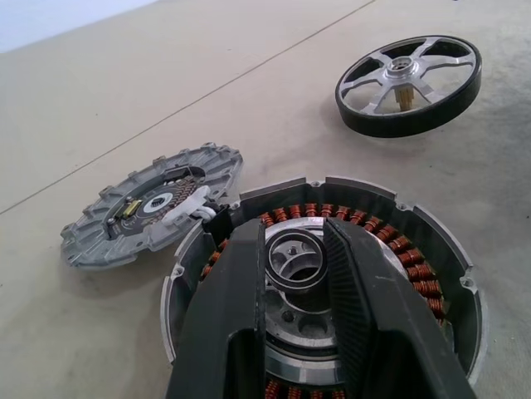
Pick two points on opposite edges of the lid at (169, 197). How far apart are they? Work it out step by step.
Actual size: about 8.2 cm
Endpoints: (63, 257), (241, 158)
Size in the image = sqrt((241 - 63)^2 + (257 - 158)^2) = 204 px
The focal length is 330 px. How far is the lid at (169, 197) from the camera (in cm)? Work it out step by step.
Distance from the camera = focal length * actual size / size in the image = 330 * 8.2 / 204 = 13.3 cm
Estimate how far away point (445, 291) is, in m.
0.095
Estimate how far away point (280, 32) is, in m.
0.321
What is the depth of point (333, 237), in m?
0.093
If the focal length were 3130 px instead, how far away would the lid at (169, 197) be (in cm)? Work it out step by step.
Distance from the camera = focal length * actual size / size in the image = 3130 * 8.2 / 204 = 125.8 cm
